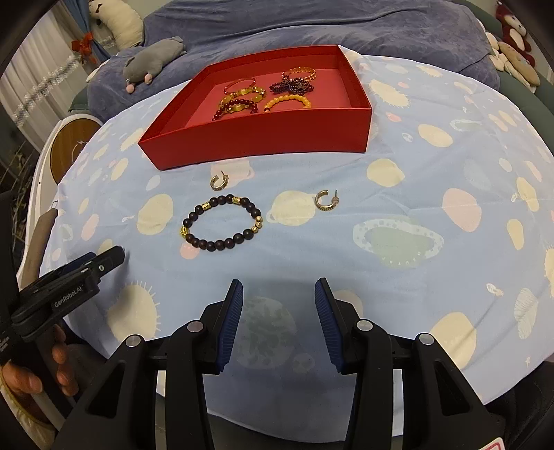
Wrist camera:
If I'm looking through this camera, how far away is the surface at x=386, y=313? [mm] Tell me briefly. Depth: 119 millimetres.
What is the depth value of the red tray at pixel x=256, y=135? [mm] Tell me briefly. The red tray at pixel x=256, y=135 sits about 180 millimetres away.
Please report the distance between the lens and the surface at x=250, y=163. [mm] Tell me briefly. I'd estimate 201 millimetres.
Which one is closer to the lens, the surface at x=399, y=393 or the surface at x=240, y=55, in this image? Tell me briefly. Closer: the surface at x=399, y=393
